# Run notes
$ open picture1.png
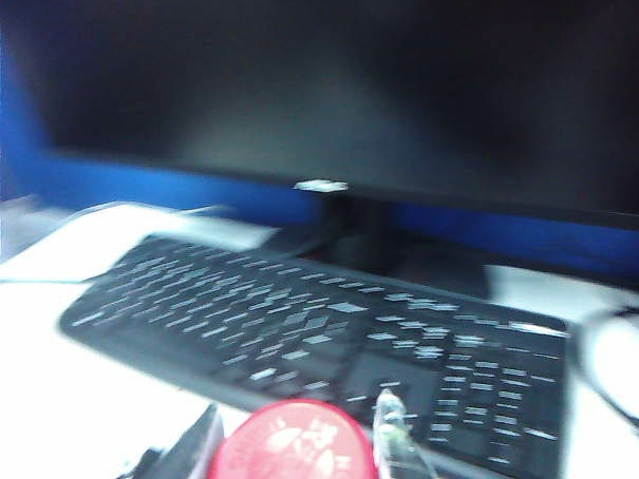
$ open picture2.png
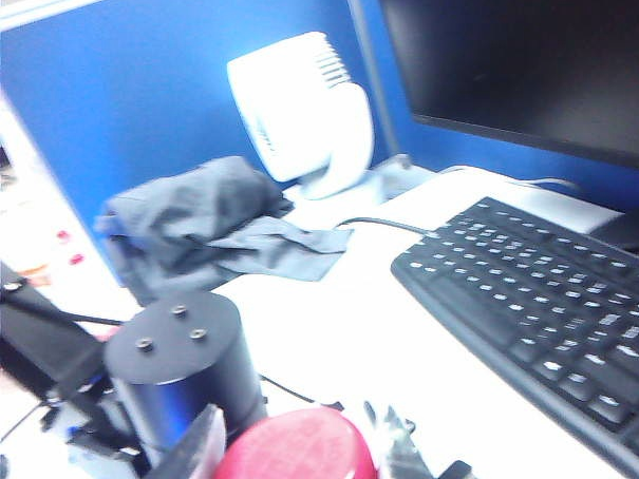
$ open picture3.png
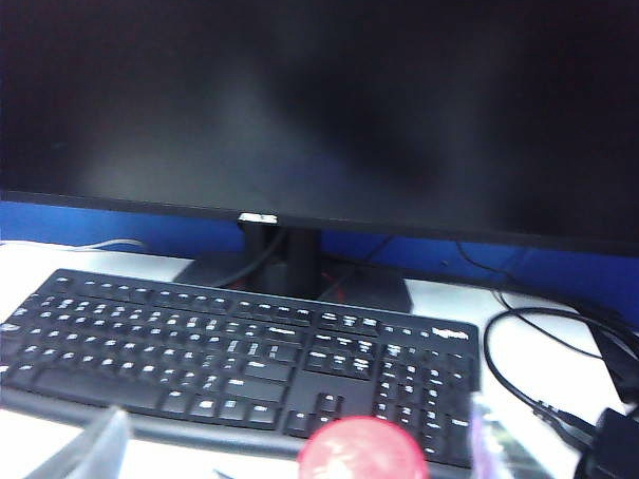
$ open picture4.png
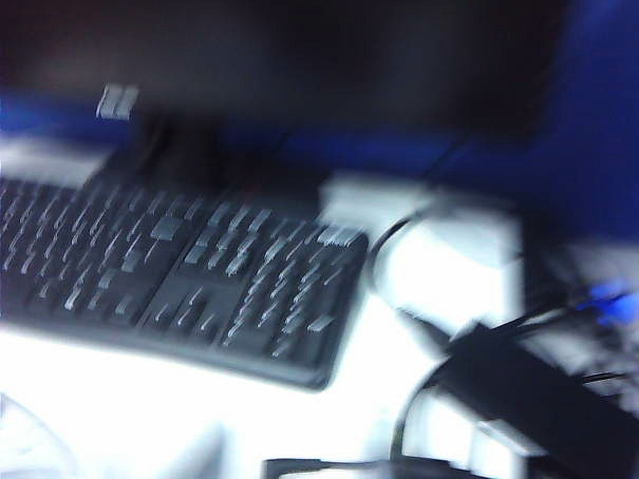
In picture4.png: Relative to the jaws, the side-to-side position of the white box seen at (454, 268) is 10 cm to the right.
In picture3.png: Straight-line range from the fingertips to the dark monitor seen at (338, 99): 28 cm.
